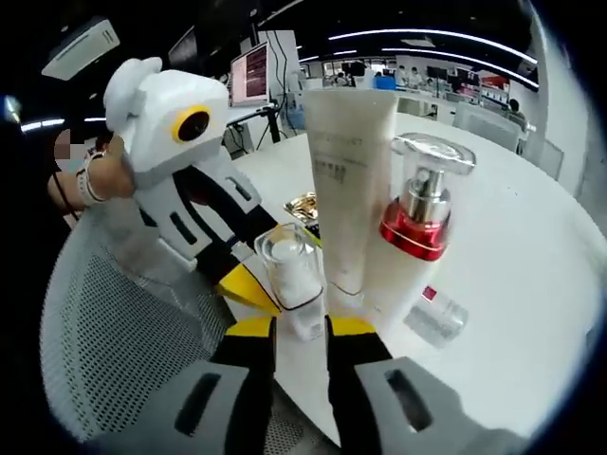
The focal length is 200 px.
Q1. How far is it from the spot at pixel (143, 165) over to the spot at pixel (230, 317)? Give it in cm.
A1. Roughly 17.9 cm

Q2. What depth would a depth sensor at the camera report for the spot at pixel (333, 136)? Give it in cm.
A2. Roughly 9.8 cm

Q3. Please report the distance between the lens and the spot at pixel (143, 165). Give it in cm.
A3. Roughly 8.5 cm

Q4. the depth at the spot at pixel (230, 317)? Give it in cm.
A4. Roughly 19.9 cm

